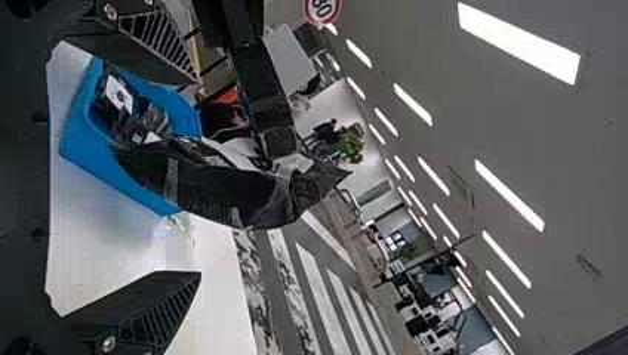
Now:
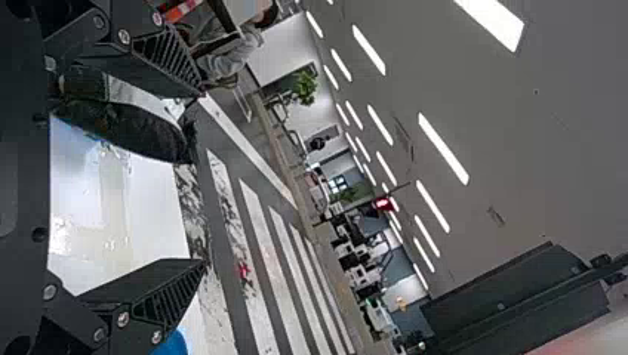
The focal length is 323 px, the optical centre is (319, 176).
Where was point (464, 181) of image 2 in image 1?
[539, 227]
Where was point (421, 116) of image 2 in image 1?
[477, 162]
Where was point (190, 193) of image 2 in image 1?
[249, 259]
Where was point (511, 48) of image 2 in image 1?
[570, 81]
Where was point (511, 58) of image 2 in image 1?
[571, 91]
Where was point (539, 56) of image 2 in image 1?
[606, 85]
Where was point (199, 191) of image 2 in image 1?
[257, 257]
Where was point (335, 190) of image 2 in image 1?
[393, 247]
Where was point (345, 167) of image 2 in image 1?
[401, 223]
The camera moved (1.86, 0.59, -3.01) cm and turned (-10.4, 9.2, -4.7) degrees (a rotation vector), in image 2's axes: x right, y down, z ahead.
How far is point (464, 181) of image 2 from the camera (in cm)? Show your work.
Match in image 1: (539, 227)
Lens distortion: small
With the camera's turn undone = (539, 227) rotated by (10.4, -9.2, 4.7) degrees = (465, 180)
Shift in x = 465 - 464 = 1 px, too small to triangulate
Depth by eye: about 444.4 cm
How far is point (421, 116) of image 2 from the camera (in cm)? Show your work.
Match in image 1: (477, 162)
Lens distortion: small
With the camera's turn undone = (477, 162) rotated by (10.4, -9.2, 4.7) degrees = (422, 115)
Shift in x = 422 - 421 = 1 px, too small to triangulate
Depth by eye: about 478.4 cm
